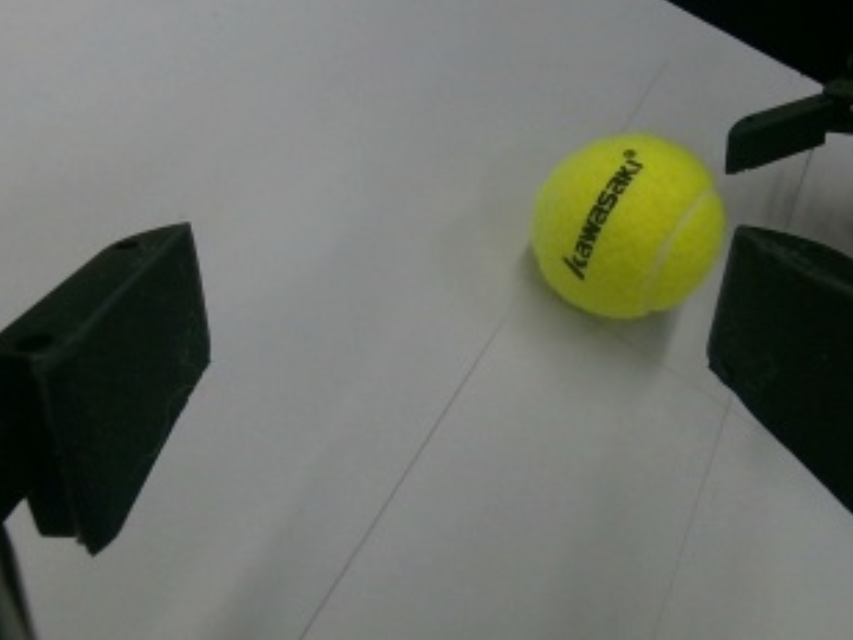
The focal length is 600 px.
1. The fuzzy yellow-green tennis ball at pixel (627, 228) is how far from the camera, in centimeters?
19.3
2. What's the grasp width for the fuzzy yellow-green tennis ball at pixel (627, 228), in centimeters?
6.2
